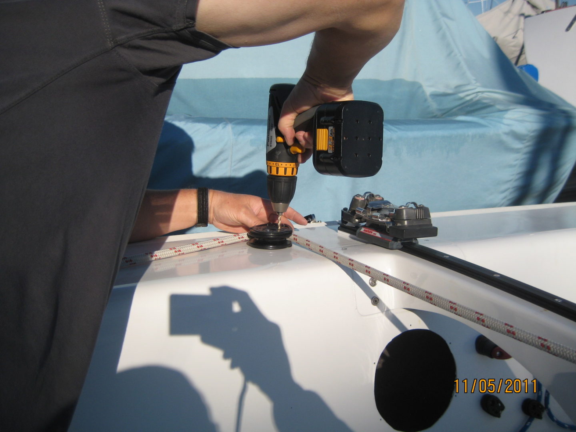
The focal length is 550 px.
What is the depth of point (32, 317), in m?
0.593
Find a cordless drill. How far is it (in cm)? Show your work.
Location: (331, 143)
Edge pixels: (266, 163), (382, 122)
Size in the image = sqrt((382 - 266)**2 + (163 - 122)**2) = 123 px
Physical size ~ 18.5 cm
Distance = focal length * physical size / size in the image = 550 * 18.5 / 123 = 82.7 cm
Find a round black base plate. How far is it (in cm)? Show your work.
Location: (270, 236)
Edge pixels: (248, 237), (291, 234)
Size in the image = sqrt((291 - 248)**2 + (237 - 234)**2) = 43 px
Physical size ~ 7.6 cm
Distance = focal length * physical size / size in the image = 550 * 7.6 / 43 = 97.2 cm
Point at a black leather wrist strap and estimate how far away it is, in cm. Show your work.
Location: (202, 207)
Edge pixels: (202, 188), (202, 226)
Size in the image = 226 - 188 = 38 px
Physical size ~ 7.6 cm
Distance = focal length * physical size / size in the image = 550 * 7.6 / 38 = 110.0 cm
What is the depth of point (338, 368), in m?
0.871
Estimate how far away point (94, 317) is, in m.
0.621
